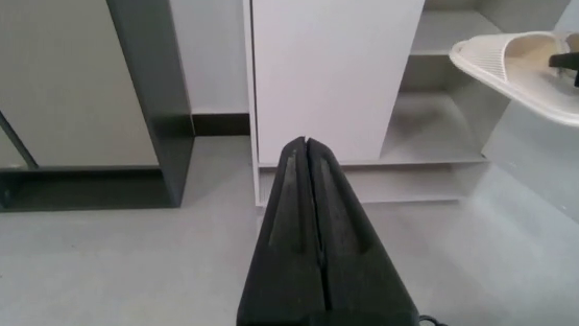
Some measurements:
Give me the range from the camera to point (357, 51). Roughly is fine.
About 50 cm

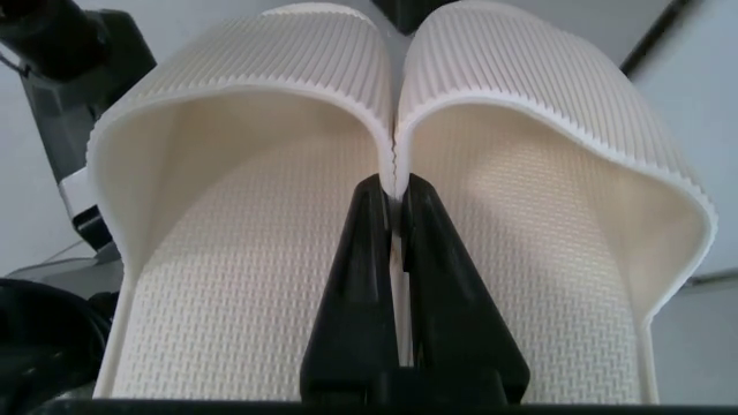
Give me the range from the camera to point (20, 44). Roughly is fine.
About 37 cm

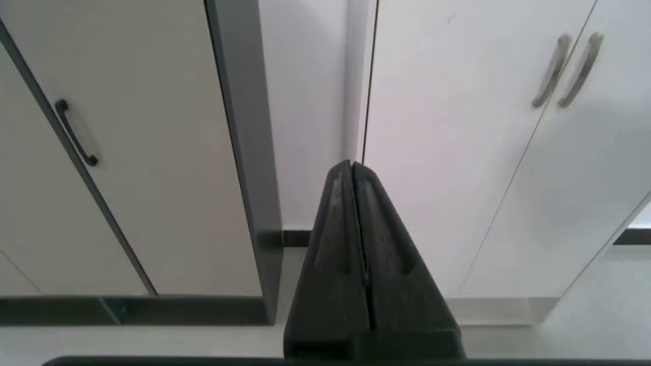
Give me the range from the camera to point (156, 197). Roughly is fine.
About 54 cm

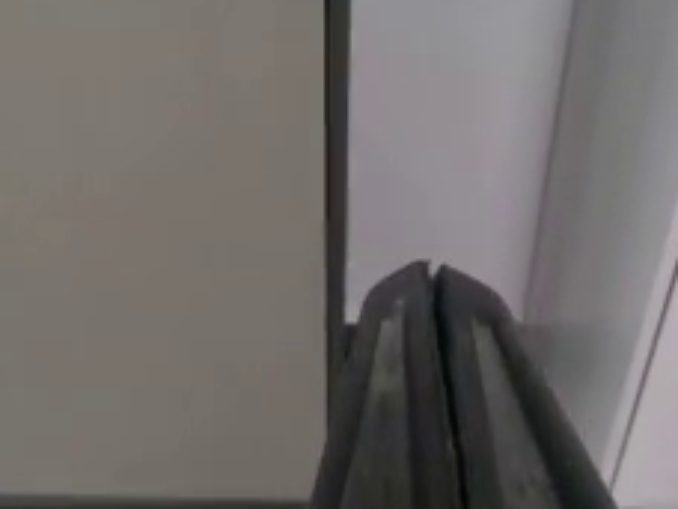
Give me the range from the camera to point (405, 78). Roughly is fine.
About 72 cm

